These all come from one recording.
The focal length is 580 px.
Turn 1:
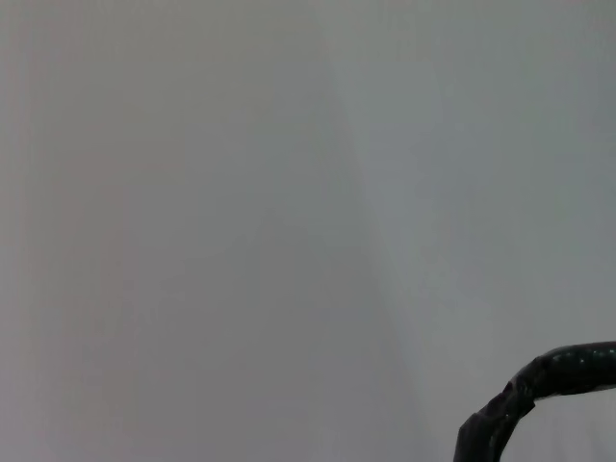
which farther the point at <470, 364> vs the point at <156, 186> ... point at <470, 364>
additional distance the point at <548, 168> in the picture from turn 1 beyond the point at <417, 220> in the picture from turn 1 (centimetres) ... 10
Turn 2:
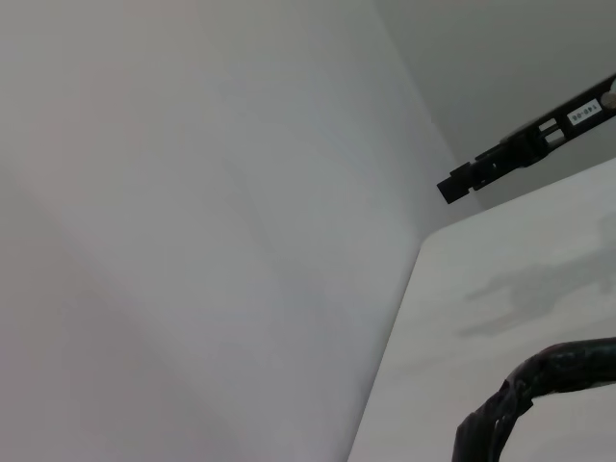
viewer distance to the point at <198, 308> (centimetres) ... 41
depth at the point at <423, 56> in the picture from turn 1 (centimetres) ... 48
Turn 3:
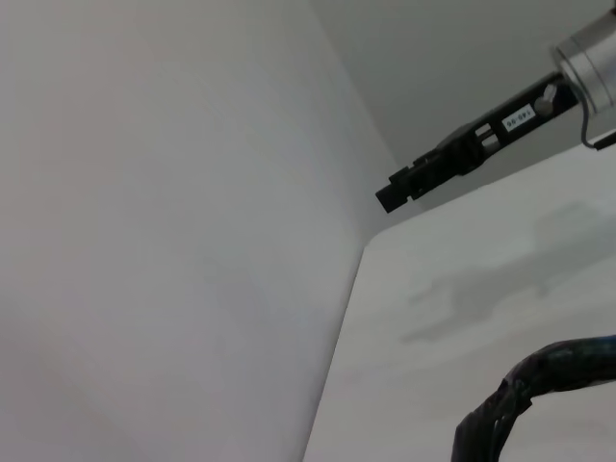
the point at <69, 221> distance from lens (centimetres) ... 36
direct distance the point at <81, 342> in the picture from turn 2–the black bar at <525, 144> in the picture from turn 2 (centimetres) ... 35
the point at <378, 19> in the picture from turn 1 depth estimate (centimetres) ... 45
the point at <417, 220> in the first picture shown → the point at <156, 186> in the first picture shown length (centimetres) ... 22
